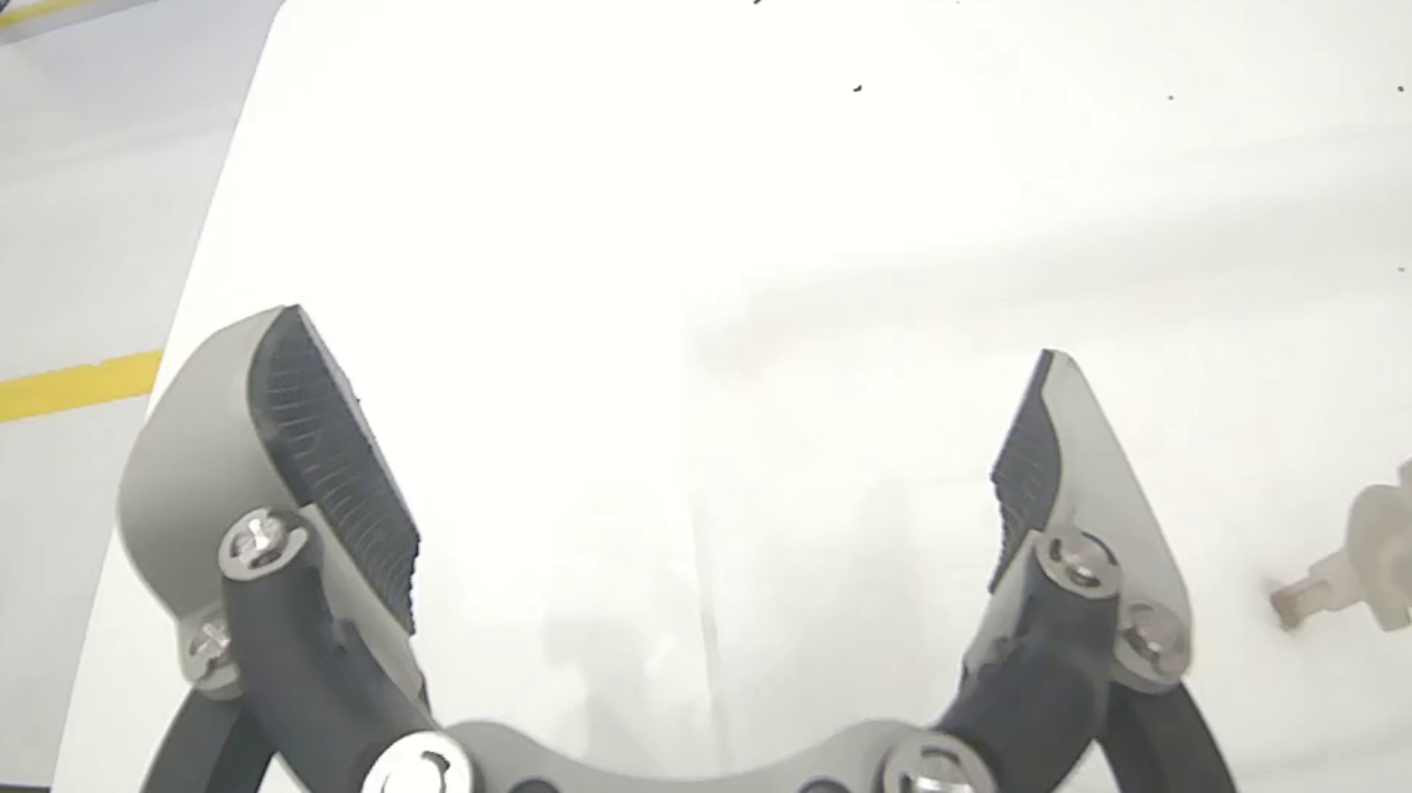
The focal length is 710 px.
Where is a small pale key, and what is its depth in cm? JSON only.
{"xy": [1383, 558], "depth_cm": 12.6}
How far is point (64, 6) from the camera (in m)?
2.16
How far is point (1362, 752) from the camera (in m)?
0.14
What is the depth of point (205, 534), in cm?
8.9
